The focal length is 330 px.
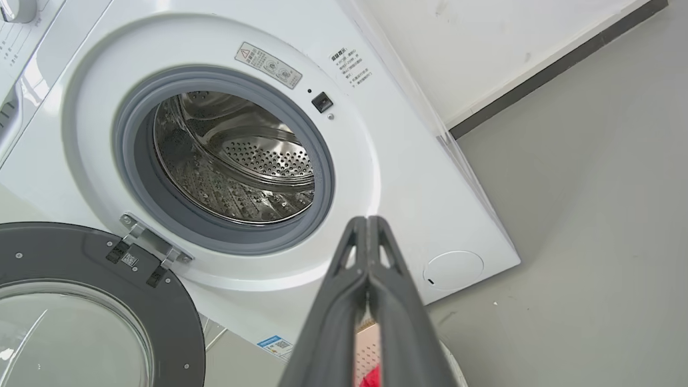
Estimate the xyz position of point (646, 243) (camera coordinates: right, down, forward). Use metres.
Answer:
(0.498, 0.082, 0.501)

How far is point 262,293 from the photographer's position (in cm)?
67.2

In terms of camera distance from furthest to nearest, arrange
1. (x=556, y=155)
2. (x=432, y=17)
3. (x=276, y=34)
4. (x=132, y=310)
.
(x=432, y=17), (x=556, y=155), (x=132, y=310), (x=276, y=34)

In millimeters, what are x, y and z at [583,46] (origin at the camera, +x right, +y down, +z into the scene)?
(688, -424, 911)

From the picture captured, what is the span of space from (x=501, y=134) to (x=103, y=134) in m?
0.946

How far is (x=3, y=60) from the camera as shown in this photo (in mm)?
448

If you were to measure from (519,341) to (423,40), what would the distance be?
0.804 meters

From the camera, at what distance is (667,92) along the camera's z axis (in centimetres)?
66.3

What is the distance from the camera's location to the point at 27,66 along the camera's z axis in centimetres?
44.8

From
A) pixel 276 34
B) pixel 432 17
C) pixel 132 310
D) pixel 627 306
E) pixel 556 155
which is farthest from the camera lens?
pixel 432 17

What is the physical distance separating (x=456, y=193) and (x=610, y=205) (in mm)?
335

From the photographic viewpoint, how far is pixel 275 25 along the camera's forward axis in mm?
394

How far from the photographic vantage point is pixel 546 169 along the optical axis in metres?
0.757

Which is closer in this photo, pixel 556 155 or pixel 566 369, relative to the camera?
pixel 566 369

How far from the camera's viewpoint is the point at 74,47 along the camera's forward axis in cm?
42.9

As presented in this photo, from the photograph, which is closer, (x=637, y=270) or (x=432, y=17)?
(x=637, y=270)

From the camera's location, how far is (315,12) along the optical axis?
15.12 inches

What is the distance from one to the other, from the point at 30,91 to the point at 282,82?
352 mm

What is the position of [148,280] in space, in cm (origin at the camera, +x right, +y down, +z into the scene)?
(-33.9, 15.0, 57.6)

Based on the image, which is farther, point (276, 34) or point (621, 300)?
point (621, 300)

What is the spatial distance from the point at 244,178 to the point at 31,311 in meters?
0.590

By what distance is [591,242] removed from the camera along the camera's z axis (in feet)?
1.858

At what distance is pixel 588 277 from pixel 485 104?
0.645 metres
